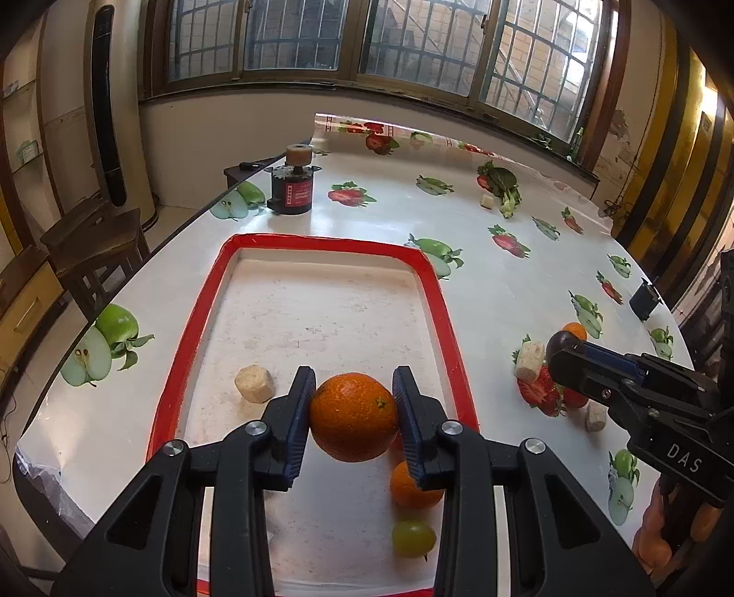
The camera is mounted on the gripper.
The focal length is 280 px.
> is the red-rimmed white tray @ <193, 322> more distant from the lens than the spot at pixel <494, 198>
No.
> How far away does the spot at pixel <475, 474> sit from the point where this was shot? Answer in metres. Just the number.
0.057
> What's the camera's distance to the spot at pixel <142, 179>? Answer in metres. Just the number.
1.341
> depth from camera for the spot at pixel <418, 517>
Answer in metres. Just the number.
0.141
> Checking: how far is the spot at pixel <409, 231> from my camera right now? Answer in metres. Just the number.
0.372
